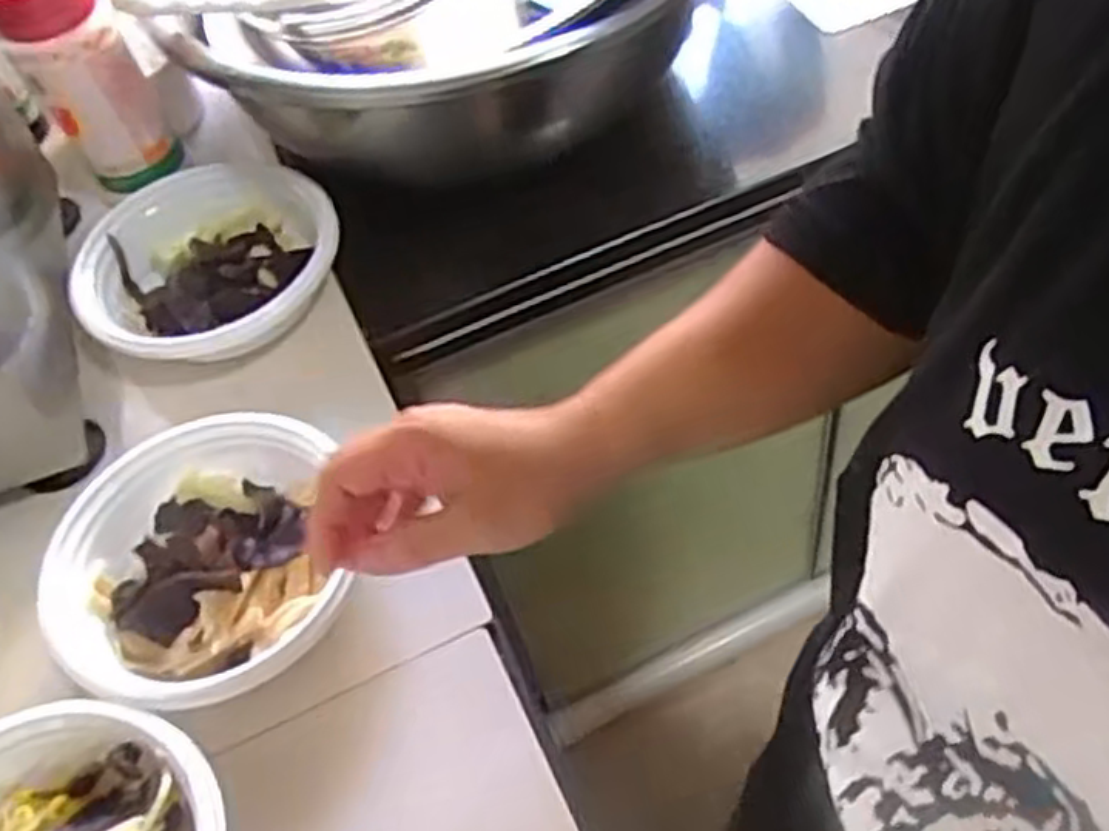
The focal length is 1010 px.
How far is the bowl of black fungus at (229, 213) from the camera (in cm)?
62.1
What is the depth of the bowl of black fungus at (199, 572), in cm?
50.3
